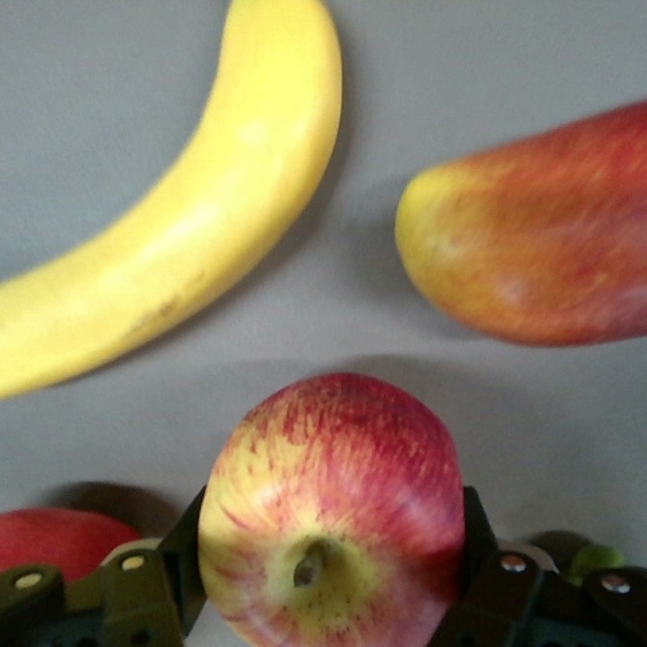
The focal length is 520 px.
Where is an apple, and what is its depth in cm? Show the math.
Location: (332, 531)
Endpoints: (201, 510), (463, 510)
Apparent size = 463 - 201 = 262 px
Real size: about 6.3 cm
Distance = focal length * real size / apparent size = 520 * 6.3 / 262 = 12.5 cm
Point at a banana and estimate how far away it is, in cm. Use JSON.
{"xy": [50, 324], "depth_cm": 15.6}
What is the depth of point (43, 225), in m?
0.189
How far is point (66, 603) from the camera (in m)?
0.106
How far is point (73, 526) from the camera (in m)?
0.171
